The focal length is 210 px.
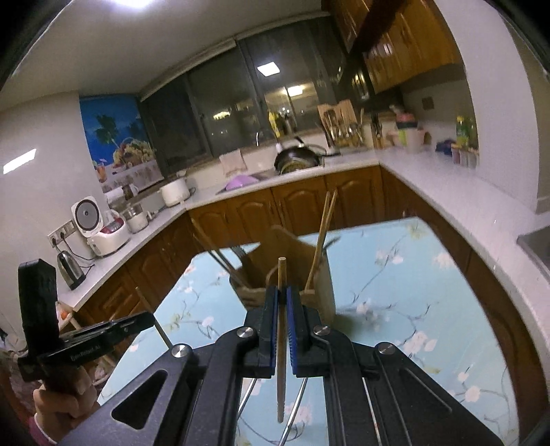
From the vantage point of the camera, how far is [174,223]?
1.400 metres

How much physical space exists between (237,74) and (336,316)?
7.054ft

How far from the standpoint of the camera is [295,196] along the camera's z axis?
1.335m

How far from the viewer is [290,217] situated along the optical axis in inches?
55.68

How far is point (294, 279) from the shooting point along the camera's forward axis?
13.81 inches

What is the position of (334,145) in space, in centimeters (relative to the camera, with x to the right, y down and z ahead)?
(41.2, -67.5, 144.9)

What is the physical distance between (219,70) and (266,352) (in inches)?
91.74

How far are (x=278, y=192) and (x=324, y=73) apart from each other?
1.236 m

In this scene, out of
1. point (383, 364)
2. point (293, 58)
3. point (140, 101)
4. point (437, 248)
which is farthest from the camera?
point (140, 101)

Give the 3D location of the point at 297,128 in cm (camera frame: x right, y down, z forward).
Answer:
(16.5, -96.7, 172.6)

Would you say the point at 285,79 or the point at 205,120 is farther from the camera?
the point at 205,120

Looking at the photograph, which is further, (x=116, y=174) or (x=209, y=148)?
(x=209, y=148)

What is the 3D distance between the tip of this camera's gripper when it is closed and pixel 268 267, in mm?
233

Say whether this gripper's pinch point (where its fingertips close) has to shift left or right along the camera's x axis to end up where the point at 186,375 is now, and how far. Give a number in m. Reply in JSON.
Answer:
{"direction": "left", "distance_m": 0.032}

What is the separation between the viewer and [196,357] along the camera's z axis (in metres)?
0.064

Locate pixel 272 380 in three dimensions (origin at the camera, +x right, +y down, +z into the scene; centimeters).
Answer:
(-1.2, 22.7, 27.7)

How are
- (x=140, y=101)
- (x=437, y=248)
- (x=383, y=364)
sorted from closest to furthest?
(x=383, y=364)
(x=437, y=248)
(x=140, y=101)

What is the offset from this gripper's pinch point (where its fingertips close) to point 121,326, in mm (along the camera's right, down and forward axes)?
(-156, 53, 21)

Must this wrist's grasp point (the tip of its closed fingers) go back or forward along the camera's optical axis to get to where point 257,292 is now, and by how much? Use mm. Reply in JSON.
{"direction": "forward", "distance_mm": 185}

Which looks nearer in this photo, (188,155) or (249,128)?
(249,128)

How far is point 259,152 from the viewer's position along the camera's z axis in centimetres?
175.9

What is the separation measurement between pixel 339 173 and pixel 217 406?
51.22 inches

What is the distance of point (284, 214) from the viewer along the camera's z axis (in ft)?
4.635

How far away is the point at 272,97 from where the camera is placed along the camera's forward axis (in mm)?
1647

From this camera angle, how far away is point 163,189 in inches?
65.77

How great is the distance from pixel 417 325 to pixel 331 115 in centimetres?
149.4

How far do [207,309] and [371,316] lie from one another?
14.47 inches
